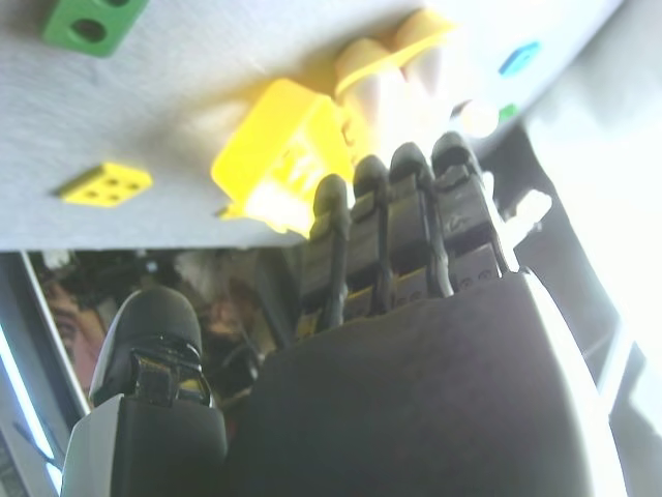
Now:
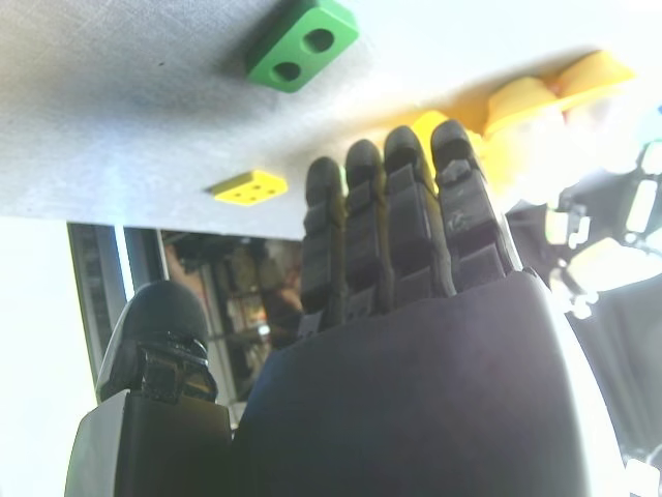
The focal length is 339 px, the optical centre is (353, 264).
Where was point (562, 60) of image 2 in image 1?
[391, 19]
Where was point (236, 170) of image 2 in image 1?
[80, 163]
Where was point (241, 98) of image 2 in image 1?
[51, 71]
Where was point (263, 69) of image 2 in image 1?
[59, 29]
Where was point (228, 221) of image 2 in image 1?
[96, 231]
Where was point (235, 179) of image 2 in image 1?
[84, 176]
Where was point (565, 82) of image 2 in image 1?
[398, 40]
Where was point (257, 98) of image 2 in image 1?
[70, 70]
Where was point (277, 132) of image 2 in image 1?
[113, 111]
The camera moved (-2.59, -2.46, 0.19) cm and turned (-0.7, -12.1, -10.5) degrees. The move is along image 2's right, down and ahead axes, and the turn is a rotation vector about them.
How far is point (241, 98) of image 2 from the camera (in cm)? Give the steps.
In image 1: (51, 71)
Lens distortion: too large to triangulate
Depth ≈ 15.3 cm
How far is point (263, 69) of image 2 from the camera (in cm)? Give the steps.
In image 1: (59, 29)
Lens distortion: too large to triangulate
Depth ≈ 12.7 cm
